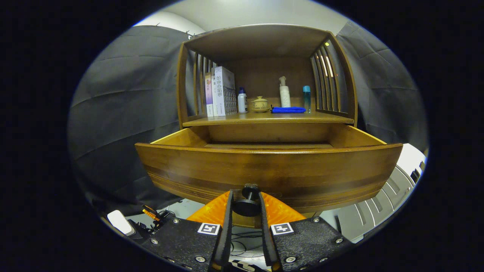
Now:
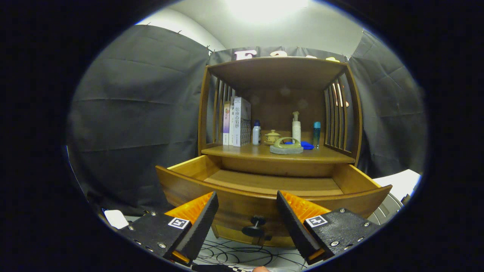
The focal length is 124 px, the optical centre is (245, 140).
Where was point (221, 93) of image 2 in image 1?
[201, 66]
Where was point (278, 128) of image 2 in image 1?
[265, 96]
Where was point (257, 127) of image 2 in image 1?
[242, 95]
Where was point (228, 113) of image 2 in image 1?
[209, 83]
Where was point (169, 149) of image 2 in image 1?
[156, 134]
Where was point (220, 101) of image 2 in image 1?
[200, 74]
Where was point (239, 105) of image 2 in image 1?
[220, 73]
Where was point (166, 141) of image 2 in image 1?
[152, 126]
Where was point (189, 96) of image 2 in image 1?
[170, 78]
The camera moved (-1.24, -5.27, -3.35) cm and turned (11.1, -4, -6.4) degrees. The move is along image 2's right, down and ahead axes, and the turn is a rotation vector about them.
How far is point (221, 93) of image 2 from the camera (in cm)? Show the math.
Match in image 1: (201, 66)
Lens distortion: too large to triangulate
Depth by eye ≈ 53.7 cm
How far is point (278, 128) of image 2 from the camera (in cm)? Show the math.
Match in image 1: (265, 96)
Lens distortion: too large to triangulate
Depth by eye ≈ 67.4 cm
